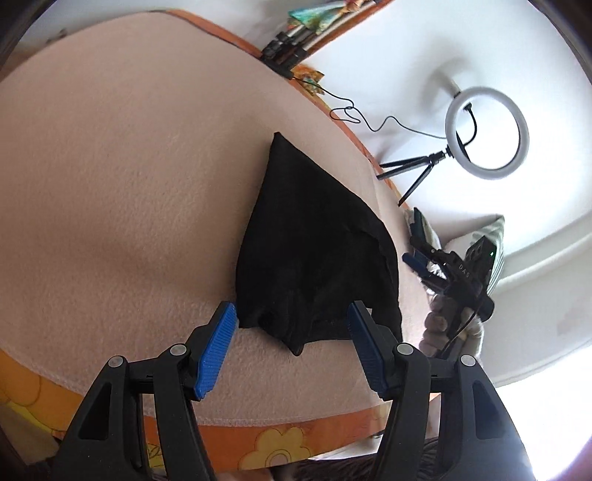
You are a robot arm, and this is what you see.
Between the spot at (x=326, y=87) and the black garment, what's closest to the camera?
The black garment
ok so the spot at (x=278, y=50) and the spot at (x=400, y=114), which one is further away from the camera in this shot
The spot at (x=400, y=114)
